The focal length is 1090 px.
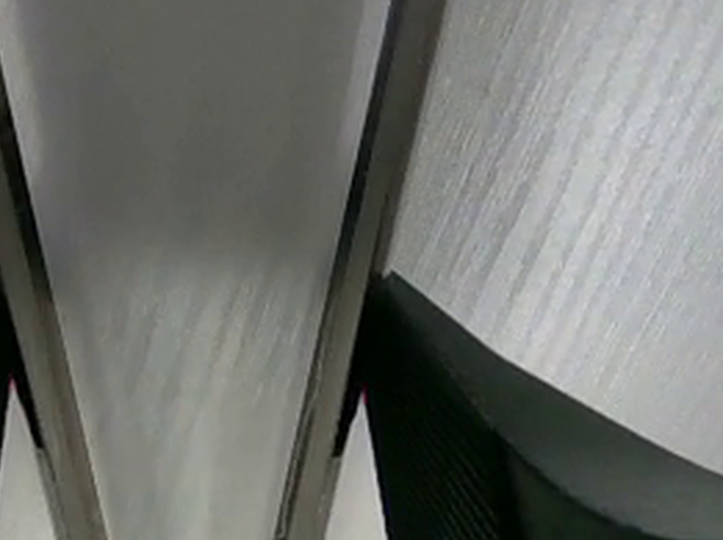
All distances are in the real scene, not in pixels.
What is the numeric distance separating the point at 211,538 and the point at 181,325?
4.0 centimetres

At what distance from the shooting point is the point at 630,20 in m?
0.14

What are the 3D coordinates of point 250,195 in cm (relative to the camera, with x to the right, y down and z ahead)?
(-1.5, -1.0, 14.5)

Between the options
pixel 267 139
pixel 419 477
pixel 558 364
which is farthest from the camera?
pixel 558 364

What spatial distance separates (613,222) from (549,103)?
20 mm

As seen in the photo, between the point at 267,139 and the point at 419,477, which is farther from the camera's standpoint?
the point at 267,139

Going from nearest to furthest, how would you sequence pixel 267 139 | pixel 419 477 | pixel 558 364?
pixel 419 477 → pixel 267 139 → pixel 558 364

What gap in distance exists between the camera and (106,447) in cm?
16.4

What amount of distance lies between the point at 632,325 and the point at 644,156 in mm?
26

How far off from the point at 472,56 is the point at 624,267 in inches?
1.53

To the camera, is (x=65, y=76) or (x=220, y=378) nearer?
(x=65, y=76)

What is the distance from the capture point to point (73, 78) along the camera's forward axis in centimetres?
13.5

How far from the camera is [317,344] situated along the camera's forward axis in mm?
158

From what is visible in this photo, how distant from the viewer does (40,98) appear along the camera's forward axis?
0.444 feet

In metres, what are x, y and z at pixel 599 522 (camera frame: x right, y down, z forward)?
(0.014, 0.015, 0.072)

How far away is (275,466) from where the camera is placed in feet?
0.55

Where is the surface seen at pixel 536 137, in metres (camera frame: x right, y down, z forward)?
(0.022, -0.018, 0.146)

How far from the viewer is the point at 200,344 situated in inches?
6.16

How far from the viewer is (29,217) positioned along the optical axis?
143mm

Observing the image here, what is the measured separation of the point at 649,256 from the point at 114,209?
0.07 metres

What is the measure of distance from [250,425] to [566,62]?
0.07 meters

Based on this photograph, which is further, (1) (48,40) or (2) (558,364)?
(2) (558,364)

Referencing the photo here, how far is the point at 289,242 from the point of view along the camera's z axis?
0.15 m
